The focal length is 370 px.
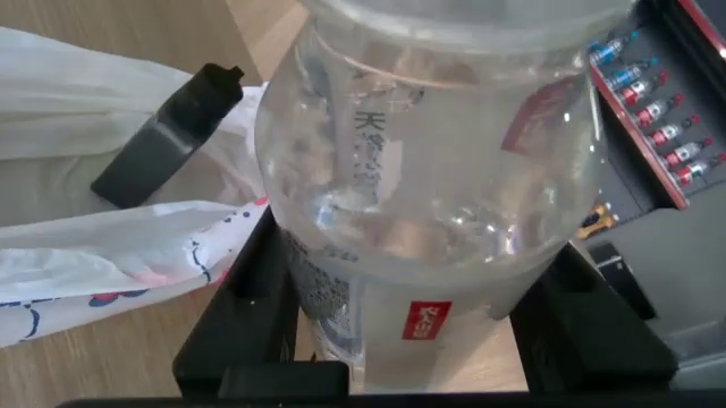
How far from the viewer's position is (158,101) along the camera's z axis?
0.320 meters

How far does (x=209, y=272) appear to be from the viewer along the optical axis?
0.242 m

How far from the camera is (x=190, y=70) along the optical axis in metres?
0.382

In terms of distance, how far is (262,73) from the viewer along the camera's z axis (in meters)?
0.449

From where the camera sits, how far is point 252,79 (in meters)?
0.450

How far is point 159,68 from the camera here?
304 millimetres

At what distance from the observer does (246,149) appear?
386mm
